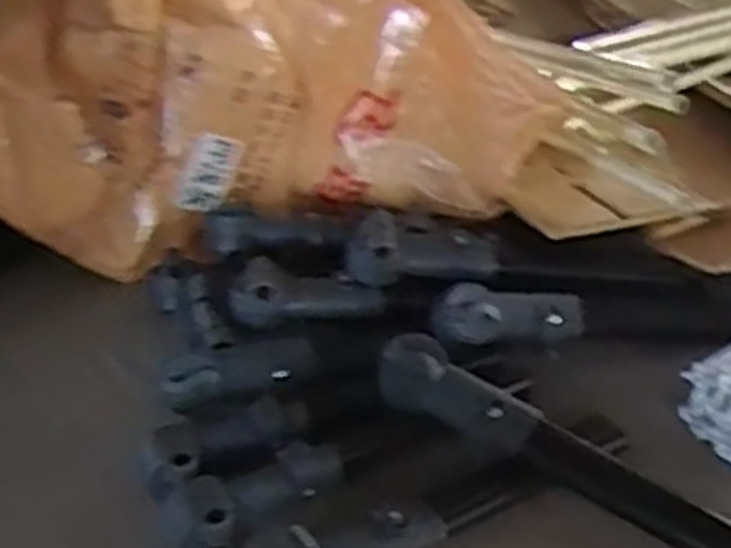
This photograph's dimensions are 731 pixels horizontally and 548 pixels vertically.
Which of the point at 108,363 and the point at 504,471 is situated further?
the point at 108,363

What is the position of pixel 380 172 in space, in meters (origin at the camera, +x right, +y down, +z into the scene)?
(0.021, -0.133, 1.347)

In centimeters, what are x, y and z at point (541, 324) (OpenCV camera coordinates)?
(19.7, 5.6, 112.6)

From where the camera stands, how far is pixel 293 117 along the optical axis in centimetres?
131.6

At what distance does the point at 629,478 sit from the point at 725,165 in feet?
1.85

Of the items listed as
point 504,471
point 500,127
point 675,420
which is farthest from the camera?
point 500,127

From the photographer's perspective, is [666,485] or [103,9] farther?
[103,9]

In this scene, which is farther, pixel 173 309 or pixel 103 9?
pixel 173 309

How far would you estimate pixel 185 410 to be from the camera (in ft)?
3.39

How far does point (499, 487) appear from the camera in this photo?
960 mm

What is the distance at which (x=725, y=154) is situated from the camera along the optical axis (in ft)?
4.38

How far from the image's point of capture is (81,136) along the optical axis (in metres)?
1.21

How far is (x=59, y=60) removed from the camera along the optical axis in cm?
116.3

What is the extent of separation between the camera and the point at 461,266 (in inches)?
45.20

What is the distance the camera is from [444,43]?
1.25 meters

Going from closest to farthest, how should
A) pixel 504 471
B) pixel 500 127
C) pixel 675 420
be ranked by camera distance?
1. pixel 504 471
2. pixel 675 420
3. pixel 500 127

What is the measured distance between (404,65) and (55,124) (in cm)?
41.7

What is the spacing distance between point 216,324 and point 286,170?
1.142 ft

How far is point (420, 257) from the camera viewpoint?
3.743 ft

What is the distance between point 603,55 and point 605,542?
0.74 m

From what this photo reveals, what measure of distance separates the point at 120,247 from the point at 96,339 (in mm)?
118

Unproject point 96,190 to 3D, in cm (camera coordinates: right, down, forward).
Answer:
(-32.7, -10.0, 127.3)

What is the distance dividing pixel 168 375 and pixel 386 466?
0.24 metres
